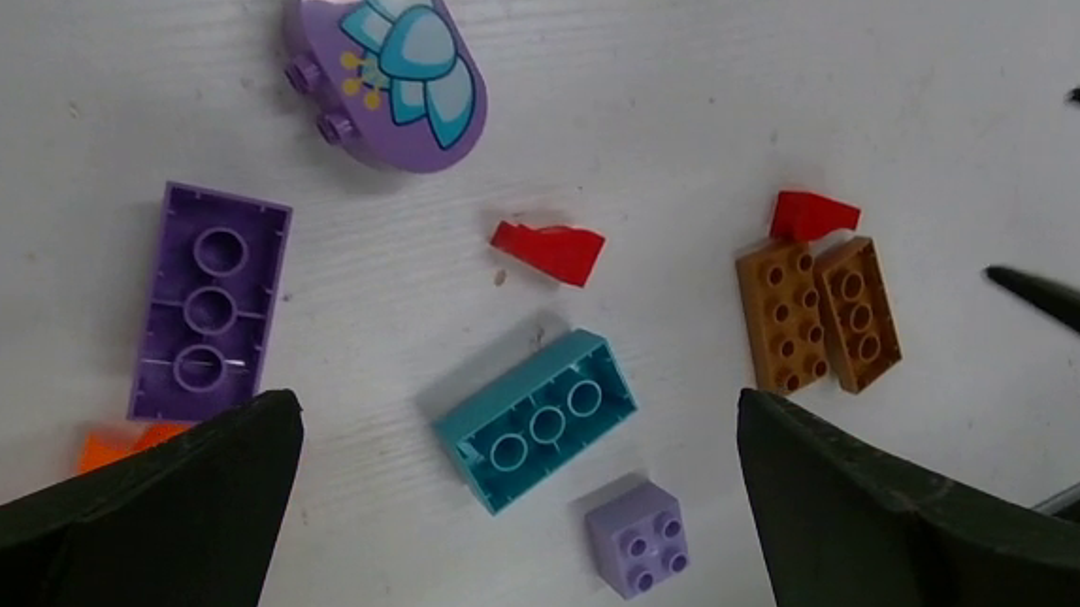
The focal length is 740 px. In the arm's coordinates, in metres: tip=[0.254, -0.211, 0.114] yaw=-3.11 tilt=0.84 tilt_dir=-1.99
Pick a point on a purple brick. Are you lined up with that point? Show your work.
Purple brick: pixel (639, 545)
Going straight down, the gripper lands at: (387, 332)
Error right in the picture ≈ 0.090 m
Error up in the picture ≈ -0.087 m
Picture right, in the arm's axes = (cos(yaw), sin(yaw)) = (cos(-3.11), sin(-3.11)) = (-1.000, -0.032)
Picture up, in the arm's axes = (-sin(yaw), cos(yaw)) = (0.032, -1.000)
Move = error right × picture right + error up × picture up = 0.090 × (-1.000, -0.032) + (-0.087) × (0.032, -1.000) = (-0.093, 0.084) m
New position = tip + move = (0.254, -0.211) + (-0.093, 0.084) = (0.161, -0.127) m
Distance to move = √((-0.093)² + 0.084²) = 0.125 m
Lined up (within 0.02 m)? 0.125 ≥ 0.02, so no
